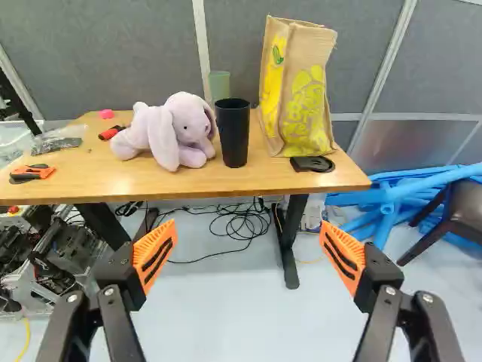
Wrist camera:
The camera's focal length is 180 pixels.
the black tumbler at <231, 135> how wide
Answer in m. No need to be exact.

Around 0.07 m across.

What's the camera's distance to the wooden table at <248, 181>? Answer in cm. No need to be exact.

I'd say 47 cm.

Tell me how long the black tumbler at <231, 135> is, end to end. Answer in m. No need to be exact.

It comes to about 0.18 m.

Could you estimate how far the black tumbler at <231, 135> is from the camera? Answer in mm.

The depth is 444 mm.

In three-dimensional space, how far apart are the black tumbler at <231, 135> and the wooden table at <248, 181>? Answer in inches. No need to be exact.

Looks like 5 in.

